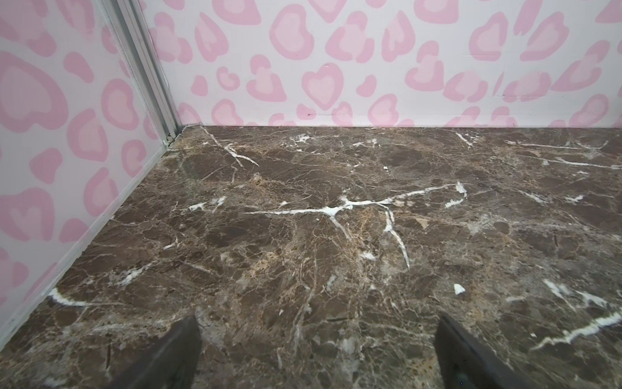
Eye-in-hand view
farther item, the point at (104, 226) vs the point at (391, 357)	the point at (104, 226)
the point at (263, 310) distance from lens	8.2 in
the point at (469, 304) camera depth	8.2 in
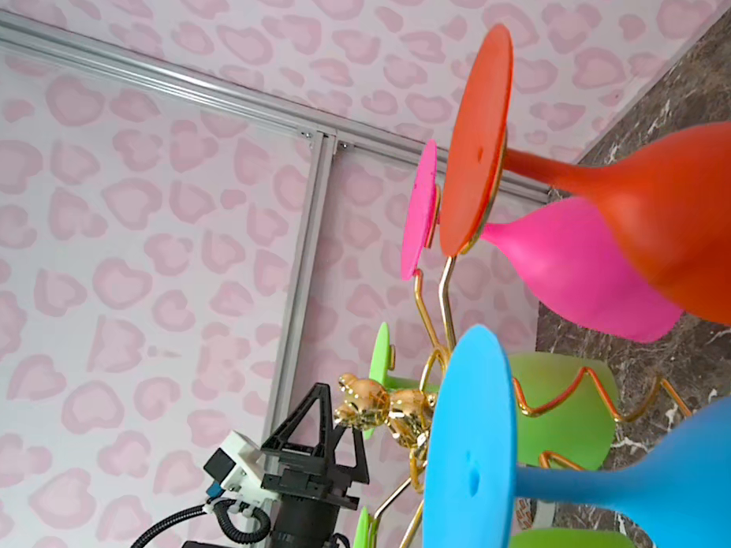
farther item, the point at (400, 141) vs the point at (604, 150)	the point at (400, 141)
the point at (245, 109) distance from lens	36.9 in
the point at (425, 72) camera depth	31.5 in
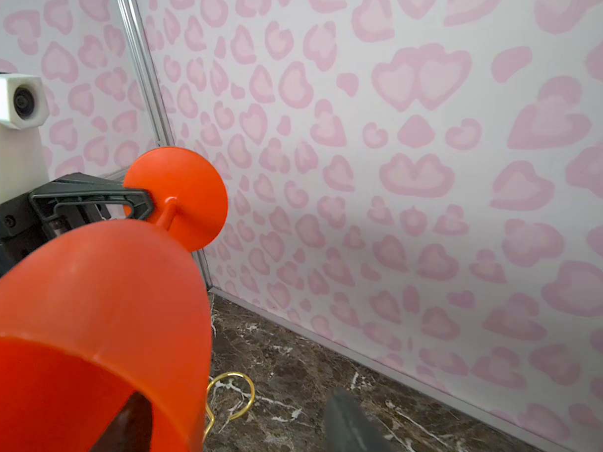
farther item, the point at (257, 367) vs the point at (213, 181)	the point at (257, 367)
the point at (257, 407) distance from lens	25.1 in
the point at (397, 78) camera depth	19.4 in
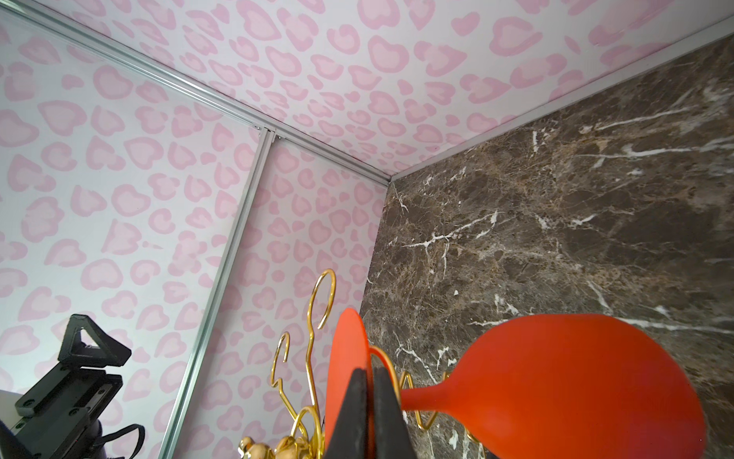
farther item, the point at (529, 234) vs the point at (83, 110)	the point at (83, 110)
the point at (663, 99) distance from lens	11.7 in
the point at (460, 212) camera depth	21.0 in
